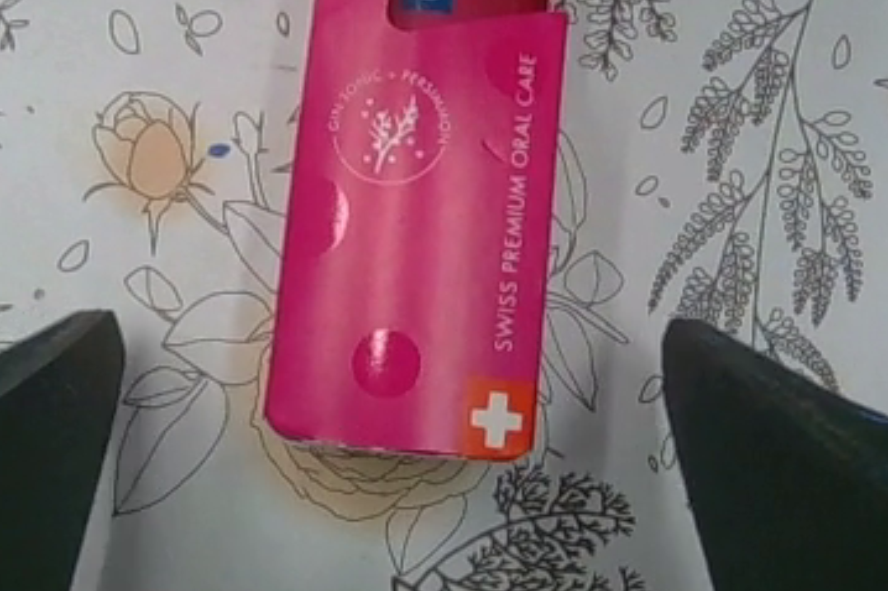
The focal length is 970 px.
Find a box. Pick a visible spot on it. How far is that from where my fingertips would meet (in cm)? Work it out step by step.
Where the fingertips would meet: pixel (389, 339), depth: about 14.9 cm
Box: pixel (439, 90), depth: about 13.0 cm
Forward = object depth - fingertip depth = 13.0 - 14.9 = -1.9 cm
Right of the fingertips: about 0.7 cm
Down from the fingertips: about -3.6 cm
Straight-line distance = sqrt(forward^2 + right^2 + down^2) = sqrt((-1.9)^2 + 0.7^2 + (-3.6)^2) = 4.1 cm
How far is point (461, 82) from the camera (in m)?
0.13
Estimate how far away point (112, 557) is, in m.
0.15
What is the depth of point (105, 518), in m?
0.15
